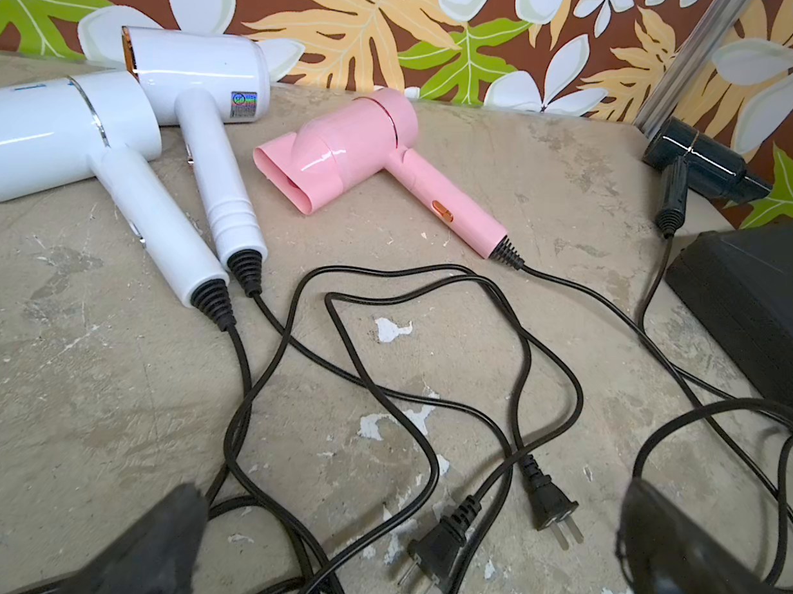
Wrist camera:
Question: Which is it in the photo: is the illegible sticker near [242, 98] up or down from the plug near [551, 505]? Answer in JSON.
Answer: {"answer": "up"}

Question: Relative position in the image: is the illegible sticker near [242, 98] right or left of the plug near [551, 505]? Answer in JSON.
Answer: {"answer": "left"}

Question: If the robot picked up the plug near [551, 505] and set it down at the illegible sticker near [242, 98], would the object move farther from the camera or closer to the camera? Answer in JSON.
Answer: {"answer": "farther"}

